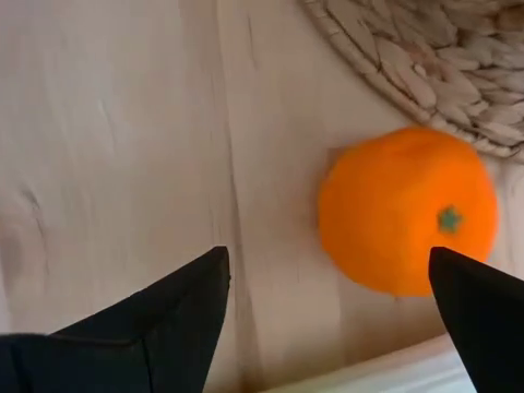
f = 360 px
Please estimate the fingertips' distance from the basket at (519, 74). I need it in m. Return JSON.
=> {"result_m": 0.166}
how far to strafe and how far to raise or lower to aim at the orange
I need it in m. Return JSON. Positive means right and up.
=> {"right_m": 0.027, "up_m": 0.011}
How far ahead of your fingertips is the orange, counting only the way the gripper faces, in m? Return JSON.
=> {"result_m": 0.024}
